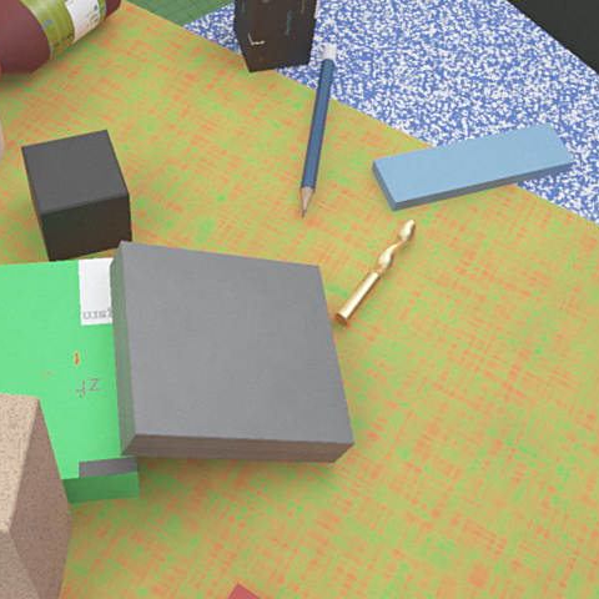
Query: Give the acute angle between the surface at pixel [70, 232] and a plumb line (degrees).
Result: 0
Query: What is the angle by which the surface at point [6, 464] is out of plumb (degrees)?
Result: 90
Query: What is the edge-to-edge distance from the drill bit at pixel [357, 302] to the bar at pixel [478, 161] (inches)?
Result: 0.6
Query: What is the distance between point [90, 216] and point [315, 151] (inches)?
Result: 5.9
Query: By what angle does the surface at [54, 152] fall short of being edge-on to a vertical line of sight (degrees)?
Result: 90
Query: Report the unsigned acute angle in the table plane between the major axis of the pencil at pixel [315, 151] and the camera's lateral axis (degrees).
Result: 82
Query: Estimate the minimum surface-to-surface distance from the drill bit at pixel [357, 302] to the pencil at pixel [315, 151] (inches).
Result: 2.0
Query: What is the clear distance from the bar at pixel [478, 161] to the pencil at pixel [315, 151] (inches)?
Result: 1.3
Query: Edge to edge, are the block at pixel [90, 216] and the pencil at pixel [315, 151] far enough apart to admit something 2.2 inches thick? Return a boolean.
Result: true
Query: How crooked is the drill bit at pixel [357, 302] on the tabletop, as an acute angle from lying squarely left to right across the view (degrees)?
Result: 57
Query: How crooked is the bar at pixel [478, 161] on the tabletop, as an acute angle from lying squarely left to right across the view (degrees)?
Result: 20
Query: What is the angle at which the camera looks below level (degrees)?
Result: 57
